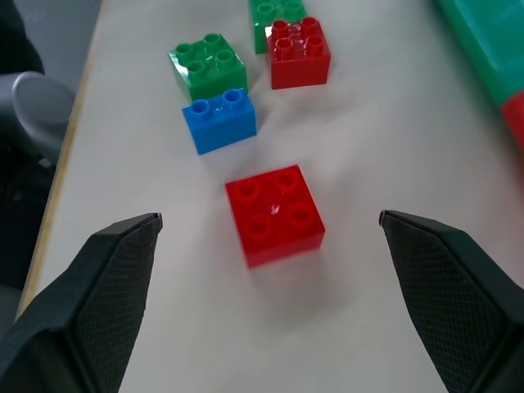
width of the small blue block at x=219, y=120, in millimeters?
About 32 mm

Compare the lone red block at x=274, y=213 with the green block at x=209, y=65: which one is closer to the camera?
The lone red block

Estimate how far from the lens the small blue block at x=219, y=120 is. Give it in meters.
About 0.153 m

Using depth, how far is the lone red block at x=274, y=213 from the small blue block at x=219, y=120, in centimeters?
About 5.7 cm

